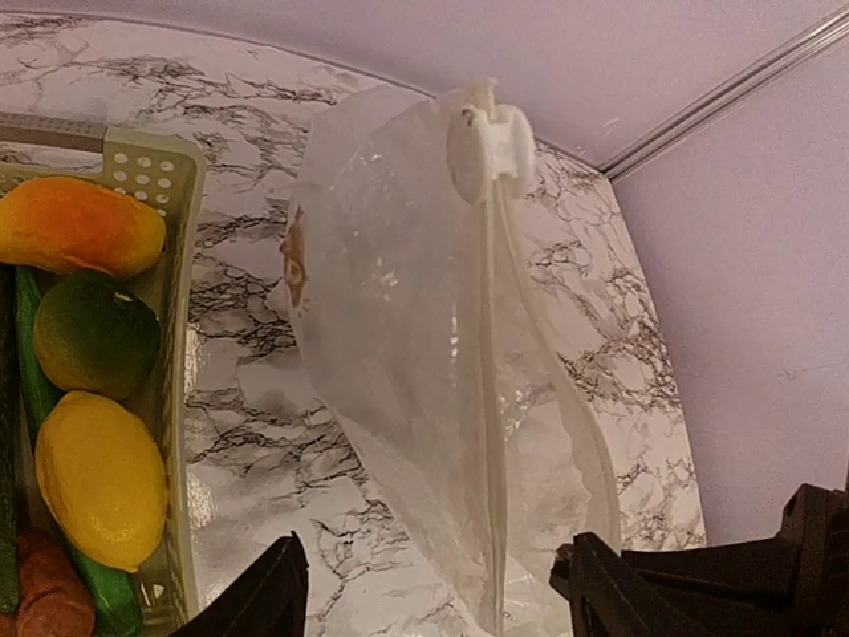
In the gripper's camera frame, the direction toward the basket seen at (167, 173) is up.
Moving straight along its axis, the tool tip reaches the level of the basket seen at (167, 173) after 18.0 cm.
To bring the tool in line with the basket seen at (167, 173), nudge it left.
